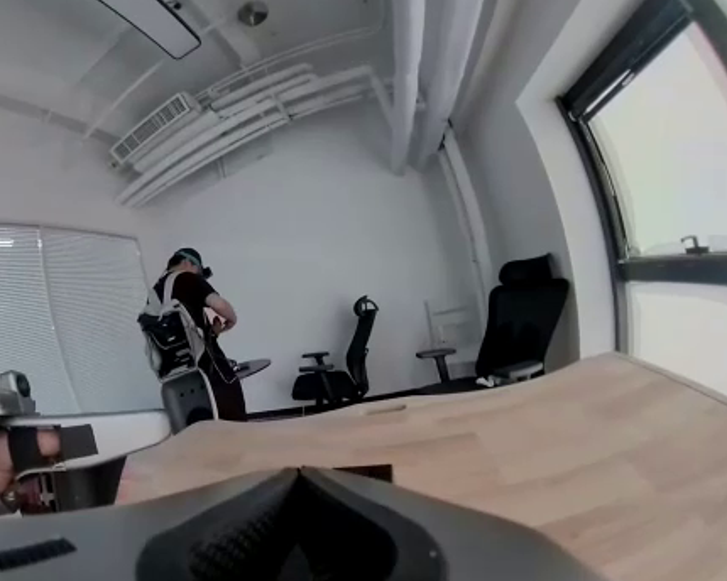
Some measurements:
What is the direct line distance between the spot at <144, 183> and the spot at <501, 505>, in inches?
125.8 in
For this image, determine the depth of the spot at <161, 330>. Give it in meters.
1.104 m
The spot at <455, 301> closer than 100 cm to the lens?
no
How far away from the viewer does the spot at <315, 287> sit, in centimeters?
234.8 cm
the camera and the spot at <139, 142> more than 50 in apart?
yes
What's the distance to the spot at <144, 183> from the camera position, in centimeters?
195.2 cm
